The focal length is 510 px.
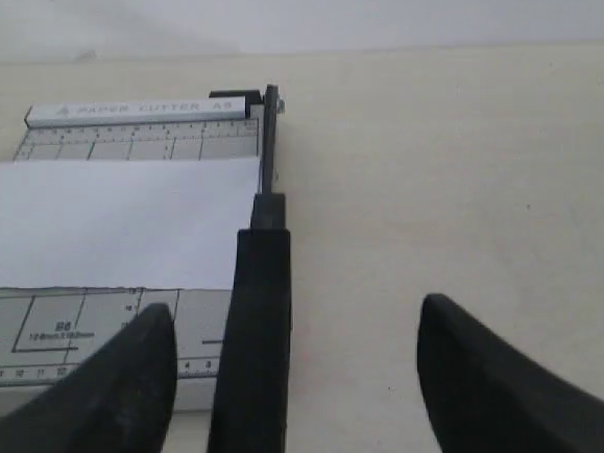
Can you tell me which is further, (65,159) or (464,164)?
(464,164)

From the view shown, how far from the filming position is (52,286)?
0.286 meters

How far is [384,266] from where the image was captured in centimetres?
33.4

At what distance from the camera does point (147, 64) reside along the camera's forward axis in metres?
0.525

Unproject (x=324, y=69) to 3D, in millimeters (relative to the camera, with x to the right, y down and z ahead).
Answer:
(23, -156, 505)

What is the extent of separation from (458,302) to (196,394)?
160 millimetres

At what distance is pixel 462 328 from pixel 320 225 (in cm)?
26.3

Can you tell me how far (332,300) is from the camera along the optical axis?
0.319 metres

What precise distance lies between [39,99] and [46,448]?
1.626 feet

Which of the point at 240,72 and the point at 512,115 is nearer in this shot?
the point at 512,115

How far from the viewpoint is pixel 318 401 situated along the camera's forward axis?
10.90 inches

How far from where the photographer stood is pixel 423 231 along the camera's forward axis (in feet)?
1.161

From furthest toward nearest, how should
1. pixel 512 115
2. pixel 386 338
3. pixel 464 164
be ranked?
pixel 512 115 > pixel 464 164 > pixel 386 338

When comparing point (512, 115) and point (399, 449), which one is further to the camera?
point (512, 115)

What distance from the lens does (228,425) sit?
100 mm

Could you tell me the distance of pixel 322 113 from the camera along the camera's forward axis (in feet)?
1.489

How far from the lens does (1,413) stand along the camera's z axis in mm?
271

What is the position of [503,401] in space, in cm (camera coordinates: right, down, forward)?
(3.0, 2.6, 7.8)

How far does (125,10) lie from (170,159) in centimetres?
22.1

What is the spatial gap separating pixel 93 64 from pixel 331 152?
0.288 metres

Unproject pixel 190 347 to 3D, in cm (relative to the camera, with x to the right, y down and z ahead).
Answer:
(-5.5, 5.9, 25.8)

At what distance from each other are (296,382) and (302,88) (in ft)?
0.962

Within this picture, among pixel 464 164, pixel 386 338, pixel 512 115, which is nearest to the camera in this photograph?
pixel 386 338
